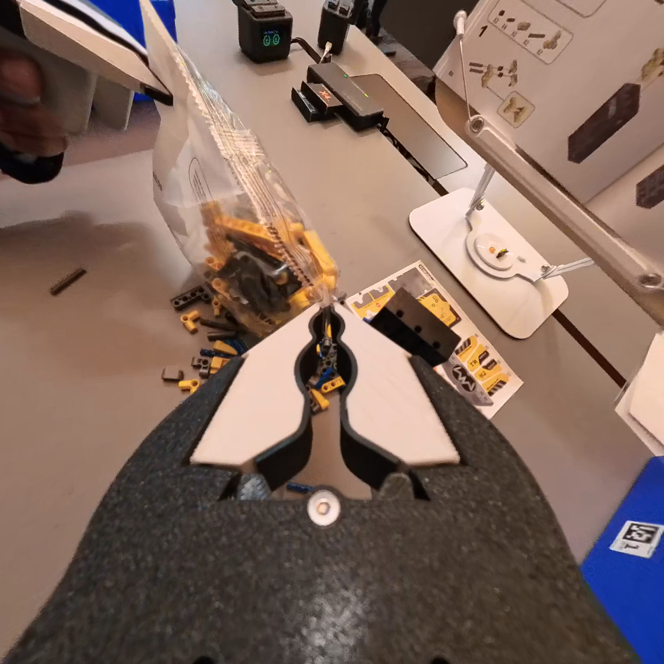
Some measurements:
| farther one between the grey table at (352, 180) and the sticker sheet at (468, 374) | The grey table |
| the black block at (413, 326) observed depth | 0.19 m |
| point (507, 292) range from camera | 0.38 m |
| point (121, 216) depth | 0.28 m |
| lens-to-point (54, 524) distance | 0.18 m |
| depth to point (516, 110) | 0.23 m |
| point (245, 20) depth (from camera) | 0.41 m |
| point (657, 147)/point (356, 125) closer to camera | Point (657, 147) |
